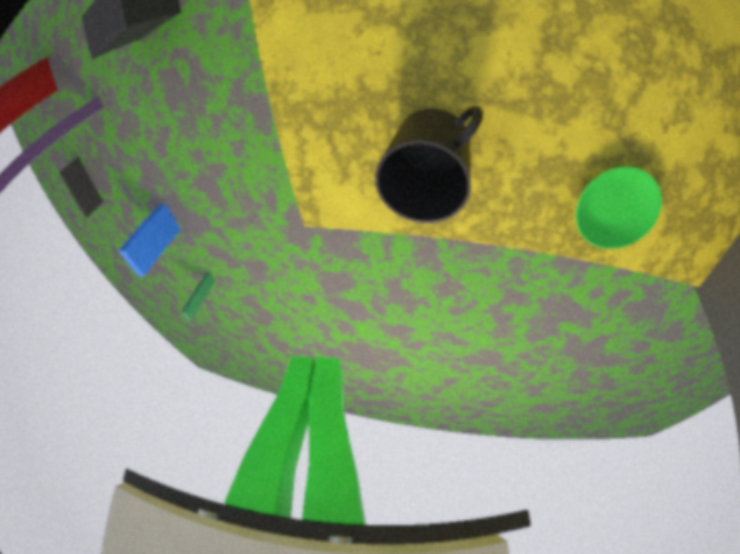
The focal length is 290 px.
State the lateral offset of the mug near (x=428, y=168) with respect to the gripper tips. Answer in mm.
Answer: 77mm to the right
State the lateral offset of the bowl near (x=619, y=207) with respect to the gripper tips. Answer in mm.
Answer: 346mm to the right
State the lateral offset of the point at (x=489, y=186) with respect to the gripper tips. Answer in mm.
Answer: 158mm to the right
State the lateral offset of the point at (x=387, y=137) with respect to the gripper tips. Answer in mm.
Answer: 25mm to the right
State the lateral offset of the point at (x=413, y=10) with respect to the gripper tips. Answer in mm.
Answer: 53mm to the right
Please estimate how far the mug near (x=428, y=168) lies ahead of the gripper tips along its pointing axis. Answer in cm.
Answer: 30.4cm
